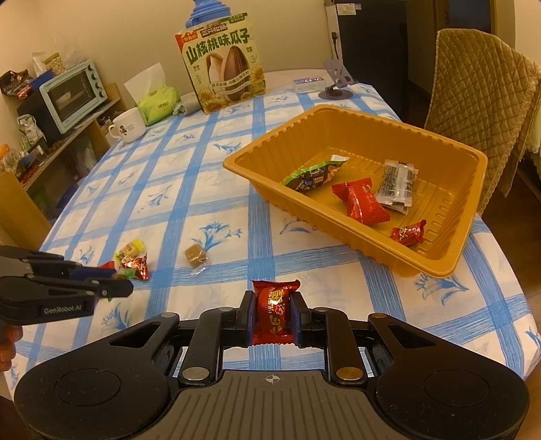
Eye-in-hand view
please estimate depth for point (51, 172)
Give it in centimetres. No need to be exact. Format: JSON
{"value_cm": 110}

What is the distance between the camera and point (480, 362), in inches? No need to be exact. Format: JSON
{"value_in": 2}

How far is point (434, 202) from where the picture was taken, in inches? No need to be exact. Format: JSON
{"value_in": 11}

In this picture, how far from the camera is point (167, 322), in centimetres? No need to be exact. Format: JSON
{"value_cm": 8}

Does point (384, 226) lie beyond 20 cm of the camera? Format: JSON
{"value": true}

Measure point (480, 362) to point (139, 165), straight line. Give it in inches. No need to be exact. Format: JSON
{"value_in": 24}

